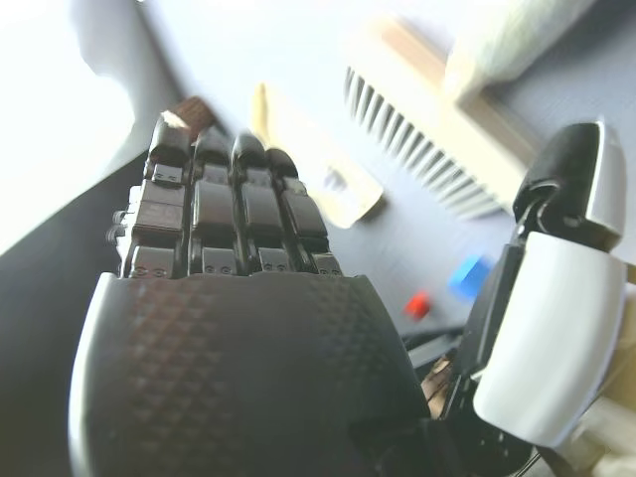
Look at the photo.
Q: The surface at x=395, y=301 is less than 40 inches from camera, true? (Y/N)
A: Y
